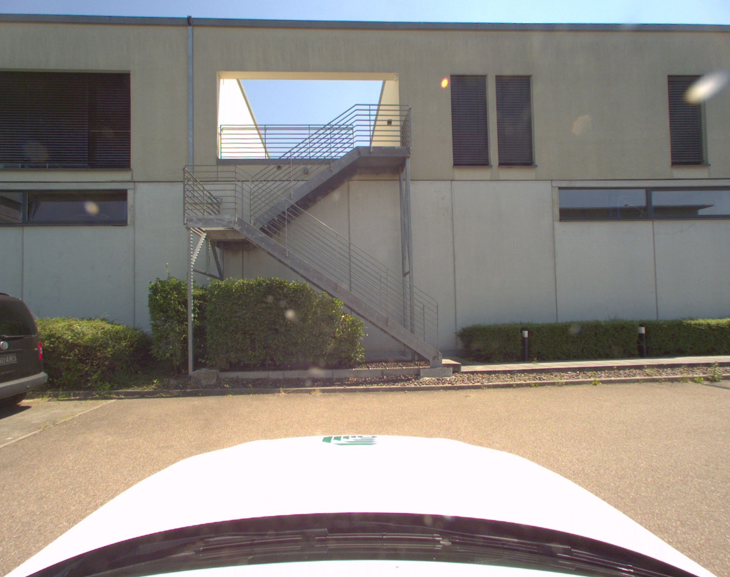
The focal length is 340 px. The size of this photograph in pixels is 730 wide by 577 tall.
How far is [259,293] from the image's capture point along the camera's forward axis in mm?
6619

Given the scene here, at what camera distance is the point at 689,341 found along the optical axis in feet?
28.5

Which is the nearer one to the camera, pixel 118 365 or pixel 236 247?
pixel 118 365

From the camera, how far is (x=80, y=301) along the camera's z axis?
8422mm

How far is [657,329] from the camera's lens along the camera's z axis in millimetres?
8627

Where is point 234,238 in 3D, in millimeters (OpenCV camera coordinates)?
(-3069, -1152, 7773)

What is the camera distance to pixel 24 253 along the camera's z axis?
838cm

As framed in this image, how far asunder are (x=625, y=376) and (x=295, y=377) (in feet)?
21.6

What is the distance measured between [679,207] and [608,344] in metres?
7.26

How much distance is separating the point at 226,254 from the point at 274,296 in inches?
125

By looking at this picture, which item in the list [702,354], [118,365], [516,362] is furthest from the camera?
[702,354]

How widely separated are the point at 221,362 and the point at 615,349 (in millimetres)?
9175

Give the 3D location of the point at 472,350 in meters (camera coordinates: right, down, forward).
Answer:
(2.66, 1.55, 8.58)

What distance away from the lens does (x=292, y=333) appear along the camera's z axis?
264 inches

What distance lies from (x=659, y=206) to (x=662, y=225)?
3.08 meters

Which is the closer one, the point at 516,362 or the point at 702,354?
the point at 516,362

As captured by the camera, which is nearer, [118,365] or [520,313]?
[118,365]

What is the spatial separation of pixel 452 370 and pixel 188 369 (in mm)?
5731

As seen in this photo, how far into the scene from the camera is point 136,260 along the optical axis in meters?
8.68

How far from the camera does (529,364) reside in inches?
293

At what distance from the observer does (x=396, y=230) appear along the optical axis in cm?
943

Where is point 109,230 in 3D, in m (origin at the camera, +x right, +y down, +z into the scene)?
(-6.82, -1.52, 8.64)

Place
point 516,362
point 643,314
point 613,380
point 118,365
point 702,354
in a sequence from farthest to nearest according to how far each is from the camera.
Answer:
1. point 643,314
2. point 702,354
3. point 516,362
4. point 613,380
5. point 118,365
